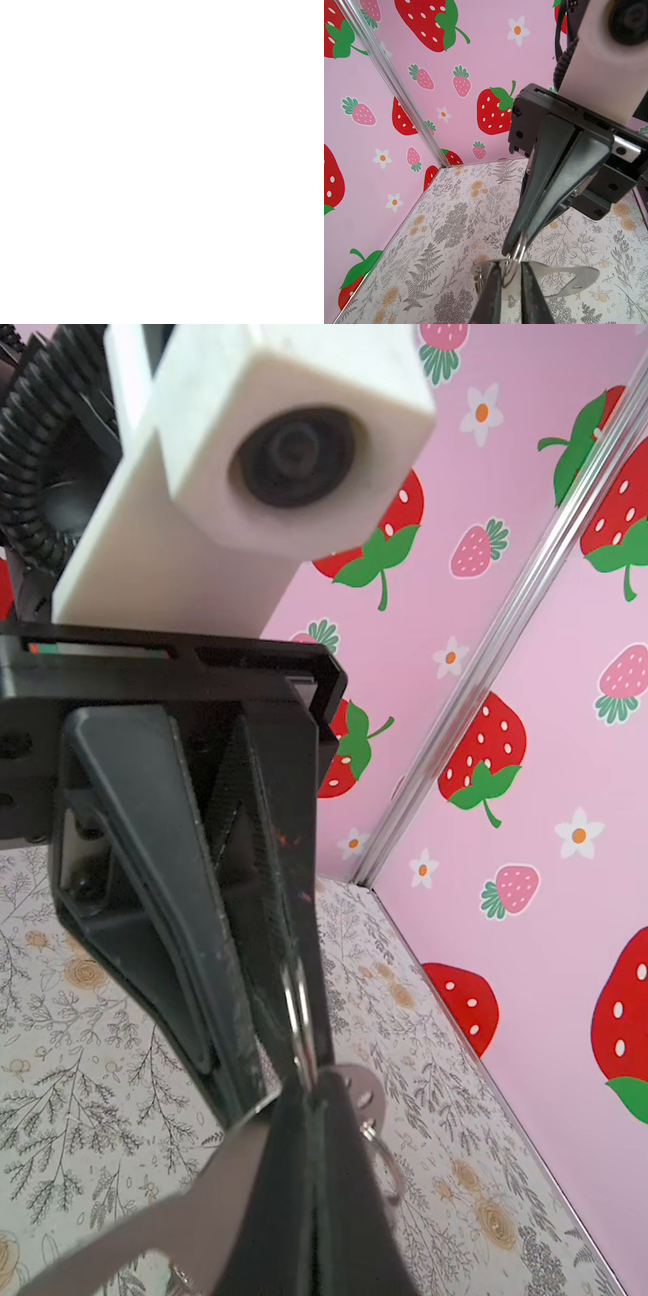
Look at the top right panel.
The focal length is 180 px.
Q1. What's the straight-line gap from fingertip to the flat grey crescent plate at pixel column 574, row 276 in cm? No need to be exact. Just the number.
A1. 32

